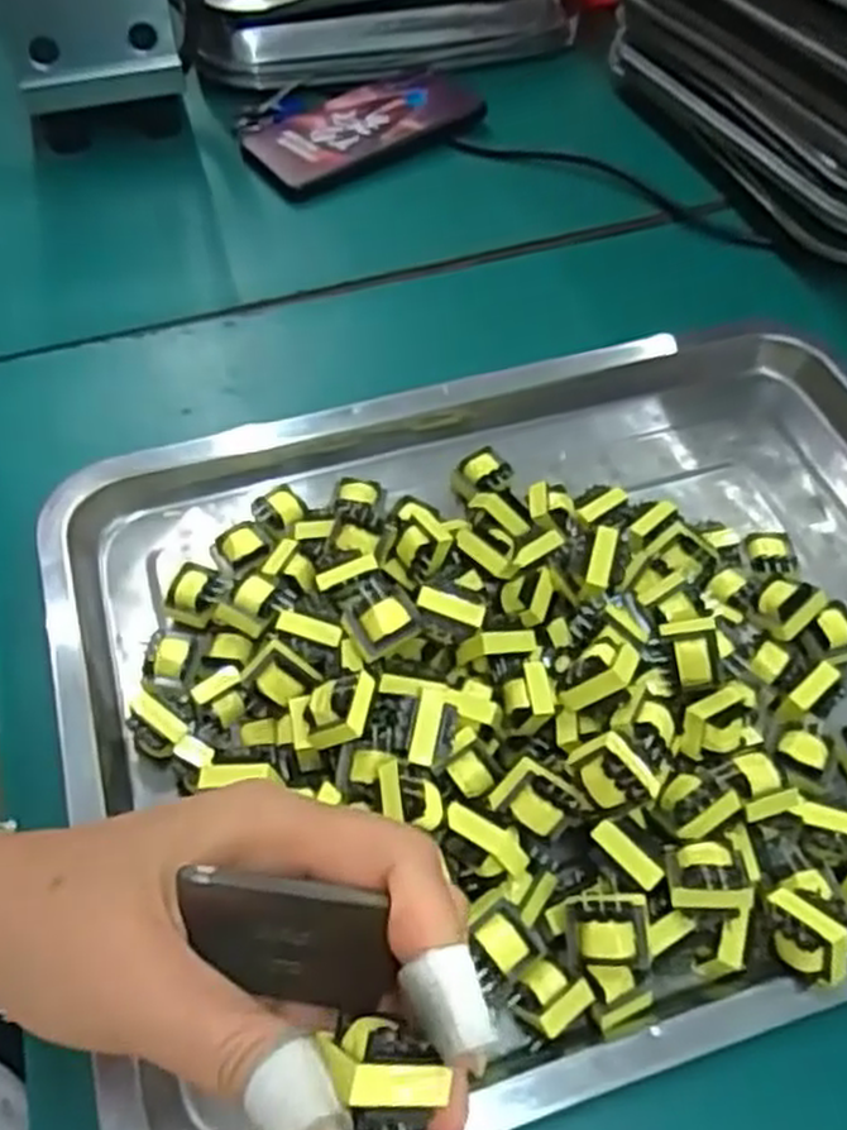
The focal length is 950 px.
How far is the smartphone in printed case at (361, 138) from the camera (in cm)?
62.5
